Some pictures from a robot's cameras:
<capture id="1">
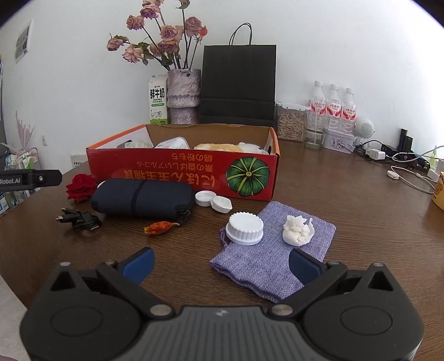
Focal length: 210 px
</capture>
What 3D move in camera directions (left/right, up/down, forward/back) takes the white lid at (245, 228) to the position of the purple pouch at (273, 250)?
2.9 cm to the right, 2.2 cm down and 0.6 cm back
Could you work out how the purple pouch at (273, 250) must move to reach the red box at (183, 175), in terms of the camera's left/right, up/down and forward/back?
10.9 cm to the left, 8.8 cm up and 9.3 cm forward
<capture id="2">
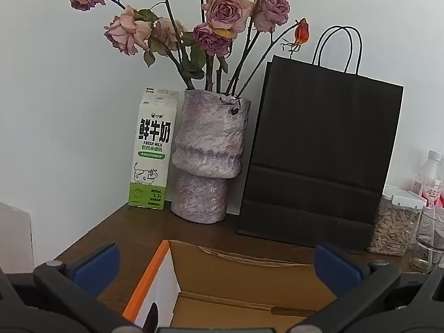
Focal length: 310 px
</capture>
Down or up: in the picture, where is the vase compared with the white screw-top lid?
up
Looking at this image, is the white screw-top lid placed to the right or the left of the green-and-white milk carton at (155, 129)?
right
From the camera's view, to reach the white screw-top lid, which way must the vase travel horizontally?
right
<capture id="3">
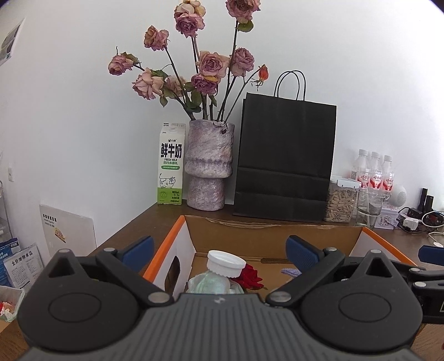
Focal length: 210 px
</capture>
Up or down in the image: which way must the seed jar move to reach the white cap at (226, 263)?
down
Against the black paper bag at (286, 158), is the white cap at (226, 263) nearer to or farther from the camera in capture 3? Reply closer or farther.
closer
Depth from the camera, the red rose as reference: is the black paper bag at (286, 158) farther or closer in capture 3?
farther
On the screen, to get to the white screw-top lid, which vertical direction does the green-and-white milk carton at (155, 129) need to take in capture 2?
down
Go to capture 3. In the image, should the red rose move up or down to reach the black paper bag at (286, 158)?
up
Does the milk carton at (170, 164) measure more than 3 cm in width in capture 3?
yes
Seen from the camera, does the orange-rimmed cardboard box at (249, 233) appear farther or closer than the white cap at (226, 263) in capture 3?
farther
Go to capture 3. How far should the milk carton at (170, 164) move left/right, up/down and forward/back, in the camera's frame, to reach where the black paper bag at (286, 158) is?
30.8 cm to the right, 1.1 cm up and 5.0 cm back
